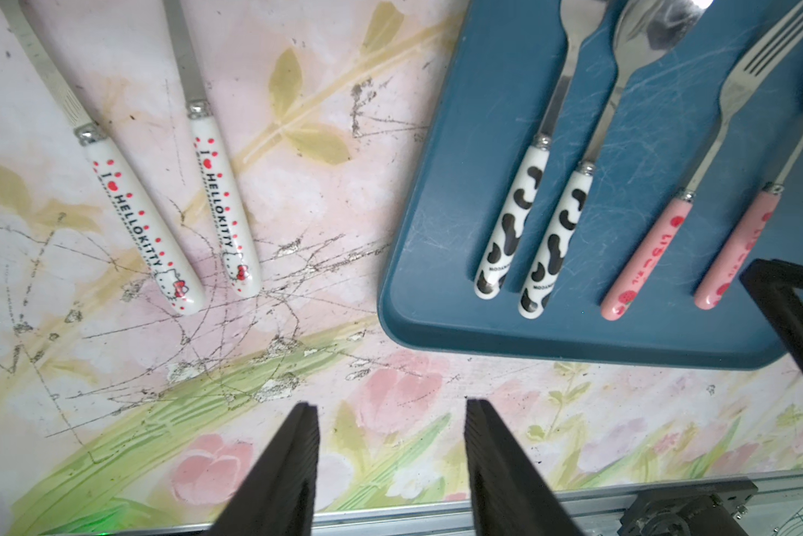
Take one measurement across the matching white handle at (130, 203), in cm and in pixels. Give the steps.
Real size: about 7.9 cm
Endpoints: (93, 141), (196, 311)
Size in the image = sqrt((196 - 93)^2 + (311 - 141)^2) = 199 px
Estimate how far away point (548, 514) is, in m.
0.06
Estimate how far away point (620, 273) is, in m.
0.23
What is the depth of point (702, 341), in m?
0.30
